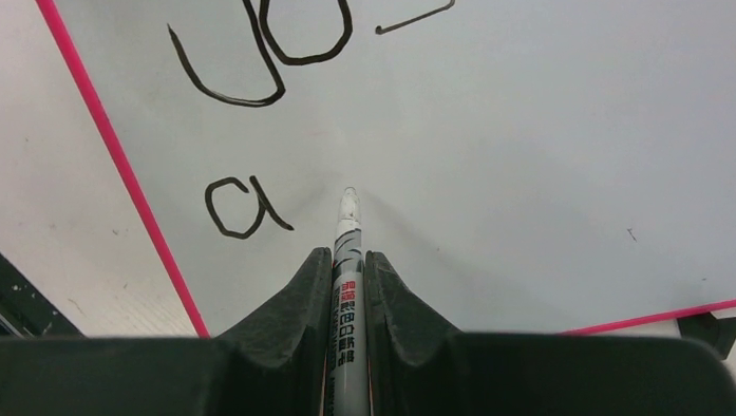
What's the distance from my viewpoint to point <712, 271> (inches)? 10.8
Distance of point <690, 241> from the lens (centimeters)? 26.0
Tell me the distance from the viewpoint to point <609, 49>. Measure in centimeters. 19.9
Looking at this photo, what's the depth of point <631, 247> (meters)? 0.256
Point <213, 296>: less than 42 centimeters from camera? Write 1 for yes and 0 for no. 1
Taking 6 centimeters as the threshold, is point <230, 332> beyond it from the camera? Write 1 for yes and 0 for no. 1
